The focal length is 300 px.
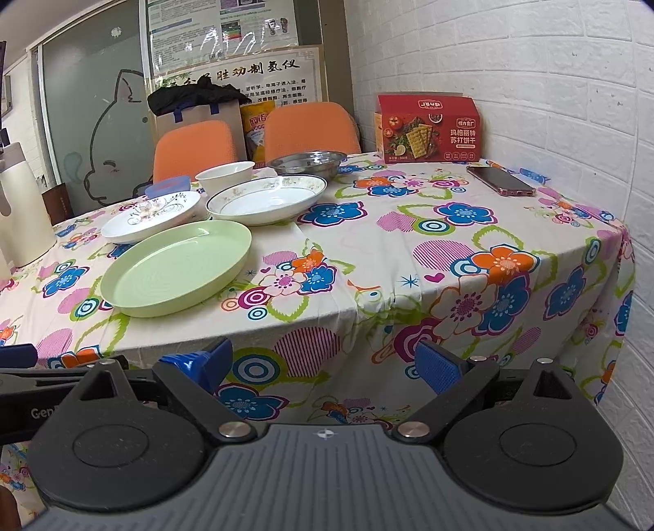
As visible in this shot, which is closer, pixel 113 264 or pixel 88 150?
pixel 113 264

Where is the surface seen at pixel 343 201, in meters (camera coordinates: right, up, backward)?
(0.024, 0.097, -0.449)

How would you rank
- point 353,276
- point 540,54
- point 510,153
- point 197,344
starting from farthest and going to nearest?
point 510,153 → point 540,54 → point 353,276 → point 197,344

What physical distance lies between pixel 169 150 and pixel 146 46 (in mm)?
812

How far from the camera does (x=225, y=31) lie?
1185 mm

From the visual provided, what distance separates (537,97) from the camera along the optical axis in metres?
0.413

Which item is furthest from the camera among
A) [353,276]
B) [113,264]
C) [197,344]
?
[113,264]

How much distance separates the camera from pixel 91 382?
0.202 feet

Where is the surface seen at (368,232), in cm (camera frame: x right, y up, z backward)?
(4.7, 4.0, -35.0)

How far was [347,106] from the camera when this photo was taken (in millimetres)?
1532

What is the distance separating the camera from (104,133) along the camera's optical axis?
1317 millimetres

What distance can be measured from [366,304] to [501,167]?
1.729ft

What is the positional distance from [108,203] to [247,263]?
180.7 cm

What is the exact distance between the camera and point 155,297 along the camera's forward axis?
0.896 ft

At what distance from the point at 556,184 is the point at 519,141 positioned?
5.05 inches

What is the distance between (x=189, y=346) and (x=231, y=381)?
0.178ft

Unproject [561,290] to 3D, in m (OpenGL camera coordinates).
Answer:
(0.298, -0.030, -0.305)

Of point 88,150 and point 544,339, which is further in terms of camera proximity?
point 88,150

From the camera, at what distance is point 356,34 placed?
1.181m

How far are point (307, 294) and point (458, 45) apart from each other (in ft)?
2.465

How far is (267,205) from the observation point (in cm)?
46.6

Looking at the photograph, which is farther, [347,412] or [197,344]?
[347,412]

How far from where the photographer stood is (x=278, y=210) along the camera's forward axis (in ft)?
1.188
